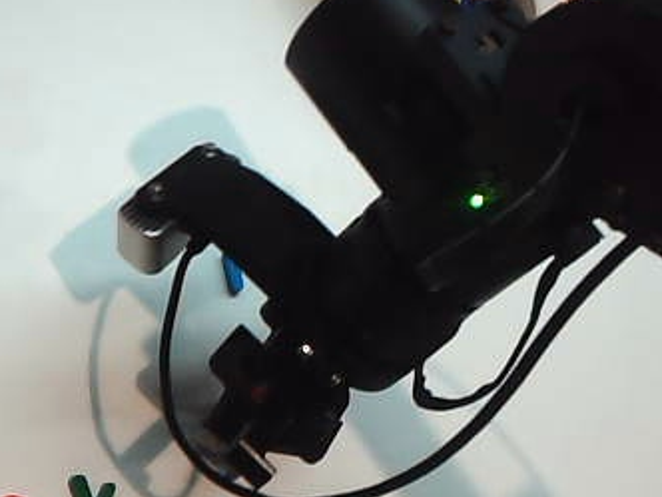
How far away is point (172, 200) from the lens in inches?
14.11

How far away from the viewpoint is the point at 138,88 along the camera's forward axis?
0.484m

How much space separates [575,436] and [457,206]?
0.992 ft

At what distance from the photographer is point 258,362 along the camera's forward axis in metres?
0.349

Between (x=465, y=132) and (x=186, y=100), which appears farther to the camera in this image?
(x=186, y=100)

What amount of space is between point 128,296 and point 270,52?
0.599 feet

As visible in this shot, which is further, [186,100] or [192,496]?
[186,100]

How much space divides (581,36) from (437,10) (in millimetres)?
70

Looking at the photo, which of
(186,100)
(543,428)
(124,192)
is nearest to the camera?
(124,192)

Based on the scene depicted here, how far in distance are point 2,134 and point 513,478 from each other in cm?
33.3

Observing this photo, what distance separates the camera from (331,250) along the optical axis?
1.134 feet

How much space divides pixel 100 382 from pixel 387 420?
16.0cm

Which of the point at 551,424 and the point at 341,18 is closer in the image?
the point at 341,18

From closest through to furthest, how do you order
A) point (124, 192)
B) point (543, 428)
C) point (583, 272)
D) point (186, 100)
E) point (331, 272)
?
1. point (331, 272)
2. point (124, 192)
3. point (186, 100)
4. point (543, 428)
5. point (583, 272)

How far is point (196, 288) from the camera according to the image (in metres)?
0.459

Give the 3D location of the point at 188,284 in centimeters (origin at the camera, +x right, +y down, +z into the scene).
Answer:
(-7.3, 1.8, 45.7)

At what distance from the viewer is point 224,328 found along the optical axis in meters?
0.459

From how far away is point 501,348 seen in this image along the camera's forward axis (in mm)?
549

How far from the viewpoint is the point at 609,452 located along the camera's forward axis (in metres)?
0.562

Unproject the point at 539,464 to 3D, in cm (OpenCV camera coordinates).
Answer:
(12.1, 12.6, 53.2)

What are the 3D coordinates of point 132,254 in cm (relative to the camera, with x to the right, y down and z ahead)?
(-8.1, 0.2, 36.4)

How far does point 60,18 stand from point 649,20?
13.17 inches

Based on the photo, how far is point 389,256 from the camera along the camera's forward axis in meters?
0.323
